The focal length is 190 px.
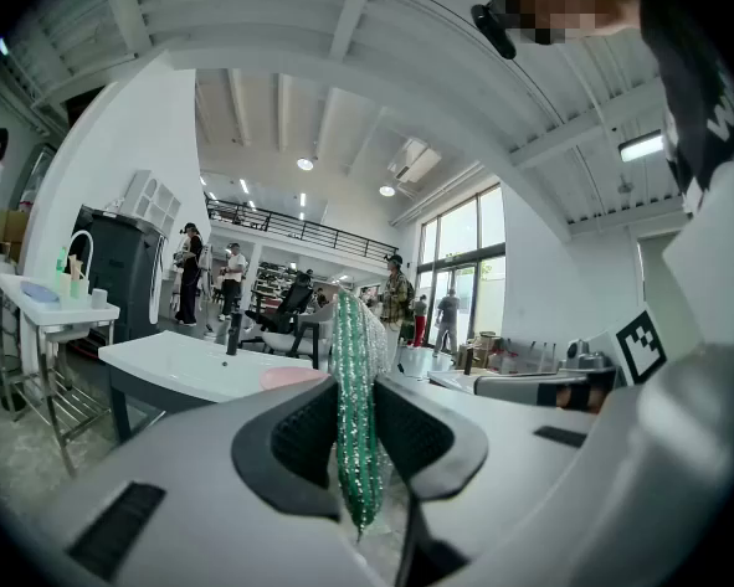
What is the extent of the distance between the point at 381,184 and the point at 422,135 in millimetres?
2260

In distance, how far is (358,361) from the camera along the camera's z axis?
94 mm

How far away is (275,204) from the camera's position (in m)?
5.58

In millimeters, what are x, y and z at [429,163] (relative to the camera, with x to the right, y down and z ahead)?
(1735, -3525, 4335)

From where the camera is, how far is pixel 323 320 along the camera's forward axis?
1.46 m

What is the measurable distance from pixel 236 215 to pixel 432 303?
22.157 feet

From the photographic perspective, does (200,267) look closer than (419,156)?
Yes

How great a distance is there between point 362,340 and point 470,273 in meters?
4.98

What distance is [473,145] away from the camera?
1277mm

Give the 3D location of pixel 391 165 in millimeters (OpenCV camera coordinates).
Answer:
(755, -3670, 4707)

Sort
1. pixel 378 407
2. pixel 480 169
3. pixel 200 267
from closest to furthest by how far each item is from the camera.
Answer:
pixel 378 407 → pixel 200 267 → pixel 480 169

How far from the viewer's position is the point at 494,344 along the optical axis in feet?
9.30

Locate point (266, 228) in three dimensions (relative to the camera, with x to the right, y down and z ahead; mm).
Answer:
(-3269, -2099, 5405)

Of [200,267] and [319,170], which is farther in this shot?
[319,170]

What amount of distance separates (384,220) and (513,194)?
14.054 feet

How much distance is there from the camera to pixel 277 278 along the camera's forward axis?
18.297 feet

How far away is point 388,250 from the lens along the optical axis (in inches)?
259.56

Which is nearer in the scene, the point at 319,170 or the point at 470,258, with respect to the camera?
the point at 470,258

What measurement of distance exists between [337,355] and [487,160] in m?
2.17

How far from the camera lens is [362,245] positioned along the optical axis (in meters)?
6.32

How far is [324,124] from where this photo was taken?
3.85m

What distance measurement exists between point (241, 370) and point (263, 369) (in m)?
0.09

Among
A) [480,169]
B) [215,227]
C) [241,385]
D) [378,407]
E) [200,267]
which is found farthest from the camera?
[215,227]
